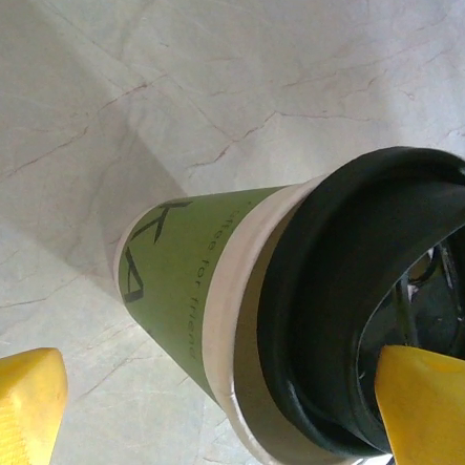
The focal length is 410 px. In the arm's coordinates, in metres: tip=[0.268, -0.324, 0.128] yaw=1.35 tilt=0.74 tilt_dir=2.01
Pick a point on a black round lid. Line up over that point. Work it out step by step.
Black round lid: pixel (403, 252)
Spot straight below the gripper: (210, 364)
Gap right in the image ≈ 0.028 m
Gap up in the image ≈ 0.027 m
Image right, in the arm's axes = (cos(yaw), sin(yaw)) = (cos(1.35), sin(1.35)) = (0.219, 0.976)
Image up, in the arm's axes = (-sin(yaw), cos(yaw)) = (-0.976, 0.219)
Move = gap right * image right + gap up * image up = 0.028 * (0.219, 0.976) + 0.027 * (-0.976, 0.219) = (-0.020, 0.033) m
New position = tip + move = (0.268, -0.324) + (-0.020, 0.033) = (0.248, -0.291) m
Distance to move = sqrt((-0.020)^2 + 0.033^2) = 0.039 m
Lined up already (within 0.02 m)? 0.039 >= 0.02, so no
